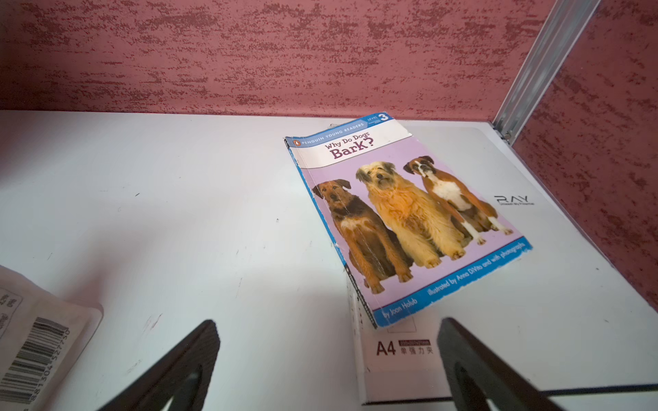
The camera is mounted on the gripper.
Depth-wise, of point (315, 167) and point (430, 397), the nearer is point (430, 397).
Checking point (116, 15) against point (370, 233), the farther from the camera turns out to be point (116, 15).
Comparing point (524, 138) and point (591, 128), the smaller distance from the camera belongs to point (591, 128).
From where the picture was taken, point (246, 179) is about twenty-nine centimetres away.
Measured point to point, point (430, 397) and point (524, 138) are forty-four centimetres apart.
